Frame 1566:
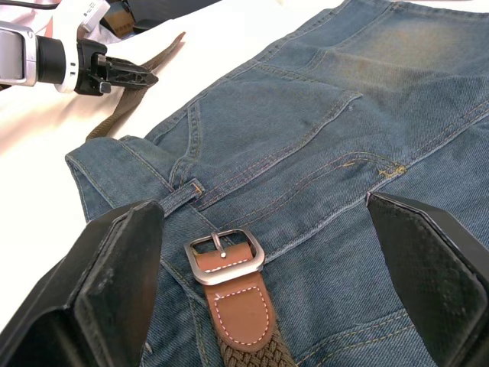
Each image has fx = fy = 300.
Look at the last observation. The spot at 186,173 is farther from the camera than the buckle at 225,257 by eight centimetres.
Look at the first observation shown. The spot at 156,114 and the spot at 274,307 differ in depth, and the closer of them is the spot at 274,307.
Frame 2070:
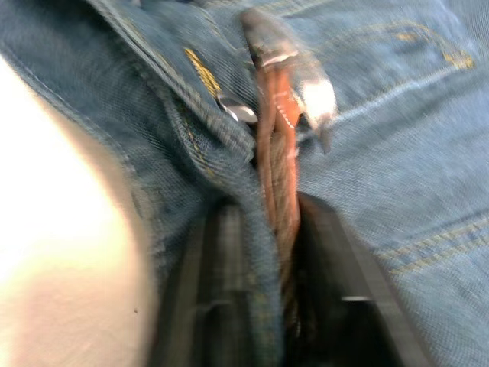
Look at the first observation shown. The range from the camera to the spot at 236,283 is sixteen centimetres.
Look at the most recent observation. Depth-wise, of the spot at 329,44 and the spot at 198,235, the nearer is the spot at 198,235.
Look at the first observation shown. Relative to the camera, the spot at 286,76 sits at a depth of thirty-five centimetres.
